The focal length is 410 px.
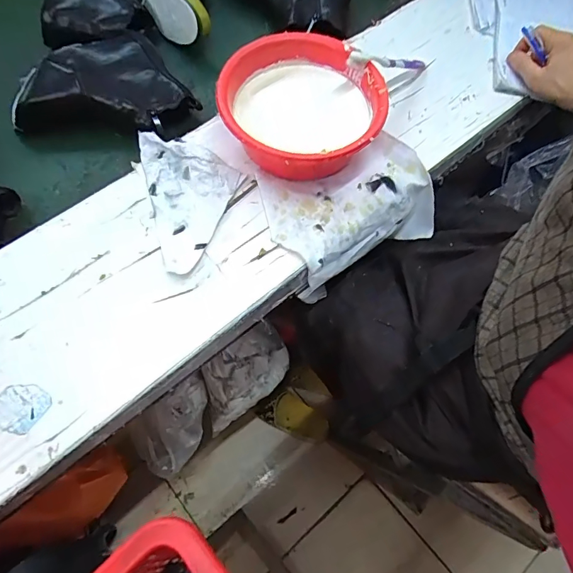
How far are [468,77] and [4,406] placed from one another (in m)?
0.707

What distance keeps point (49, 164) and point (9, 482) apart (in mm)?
394

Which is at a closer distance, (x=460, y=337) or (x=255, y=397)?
(x=460, y=337)

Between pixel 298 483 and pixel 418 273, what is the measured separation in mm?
751

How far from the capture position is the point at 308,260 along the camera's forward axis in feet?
1.533

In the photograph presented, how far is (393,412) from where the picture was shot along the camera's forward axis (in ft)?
1.536

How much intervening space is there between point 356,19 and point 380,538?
3.642 feet

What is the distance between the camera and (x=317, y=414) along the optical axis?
109.5 cm

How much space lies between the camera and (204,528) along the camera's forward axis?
102.1 centimetres

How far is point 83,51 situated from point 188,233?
30.0 centimetres

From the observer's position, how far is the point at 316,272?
0.476 meters

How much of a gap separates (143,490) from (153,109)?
2.992ft

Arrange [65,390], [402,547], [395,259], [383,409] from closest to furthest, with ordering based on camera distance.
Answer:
[65,390], [383,409], [395,259], [402,547]

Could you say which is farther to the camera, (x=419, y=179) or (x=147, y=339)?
(x=419, y=179)

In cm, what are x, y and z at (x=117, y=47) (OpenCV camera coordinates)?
(-22.8, -32.2, 55.8)

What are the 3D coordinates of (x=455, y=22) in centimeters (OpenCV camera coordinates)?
(26.1, -40.7, 63.9)

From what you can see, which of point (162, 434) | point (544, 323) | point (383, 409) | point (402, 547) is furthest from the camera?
point (402, 547)

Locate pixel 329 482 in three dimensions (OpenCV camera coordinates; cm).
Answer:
(10.9, 50.4, 106.4)

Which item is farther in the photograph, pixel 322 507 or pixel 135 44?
pixel 322 507

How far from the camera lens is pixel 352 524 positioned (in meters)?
1.032

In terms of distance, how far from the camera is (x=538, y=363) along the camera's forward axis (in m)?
0.238

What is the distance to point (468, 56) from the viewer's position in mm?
616

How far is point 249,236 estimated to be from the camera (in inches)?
18.94
